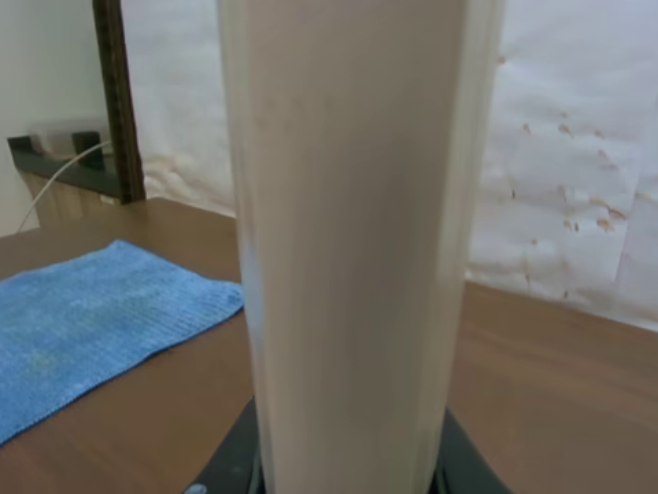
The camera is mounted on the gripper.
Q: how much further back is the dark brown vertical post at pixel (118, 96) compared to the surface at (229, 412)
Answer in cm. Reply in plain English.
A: Around 54.5 centimetres, I think.
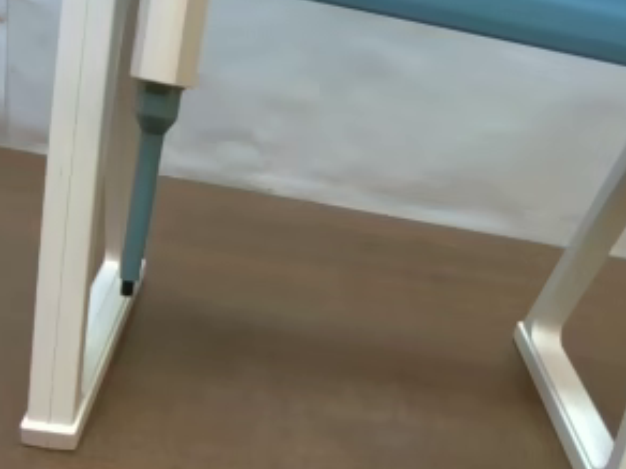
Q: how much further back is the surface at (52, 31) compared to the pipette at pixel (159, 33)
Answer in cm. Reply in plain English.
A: Around 31.5 centimetres, I think.
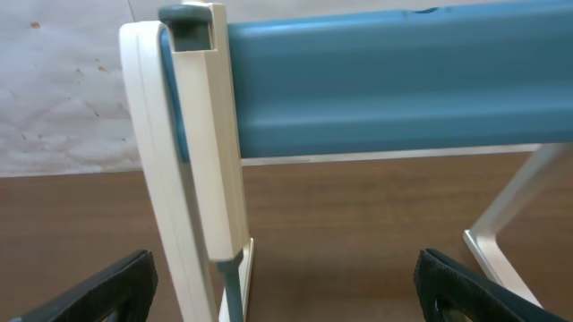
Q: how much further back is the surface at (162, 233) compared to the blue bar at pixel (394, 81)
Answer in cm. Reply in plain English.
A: Around 3.0 centimetres, I think.
